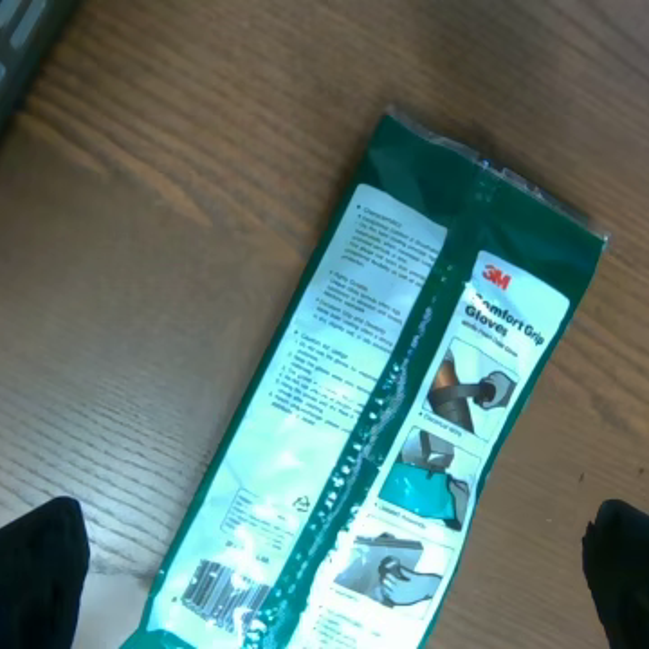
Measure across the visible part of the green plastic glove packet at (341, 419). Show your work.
True size ~ 12.8 cm
Edge pixels: (254, 377), (481, 486)
Apparent size = sqrt((481 - 254)**2 + (486 - 377)**2) = 252 px
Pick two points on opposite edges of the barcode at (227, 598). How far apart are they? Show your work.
True size ~ 3.4 cm
Edge pixels: (192, 581), (255, 612)
Apparent size = sqrt((255 - 192)**2 + (612 - 581)**2) = 70 px
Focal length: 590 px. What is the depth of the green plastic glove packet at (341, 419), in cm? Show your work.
Depth = focal length * true size / apparent size = 590 * 12.8 / 252 = 30.0 cm
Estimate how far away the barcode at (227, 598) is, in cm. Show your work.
Depth = focal length * true size / apparent size = 590 * 3.4 / 70 = 28.7 cm
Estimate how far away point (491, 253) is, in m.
0.294
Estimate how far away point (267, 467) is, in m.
0.278
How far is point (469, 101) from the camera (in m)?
0.338
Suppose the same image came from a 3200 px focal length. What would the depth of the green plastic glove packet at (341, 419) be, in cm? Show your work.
Depth = focal length * true size / apparent size = 3200 * 12.8 / 252 = 162.5 cm
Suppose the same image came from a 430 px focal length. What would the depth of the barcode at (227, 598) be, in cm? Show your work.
Depth = focal length * true size / apparent size = 430 * 3.4 / 70 = 20.9 cm
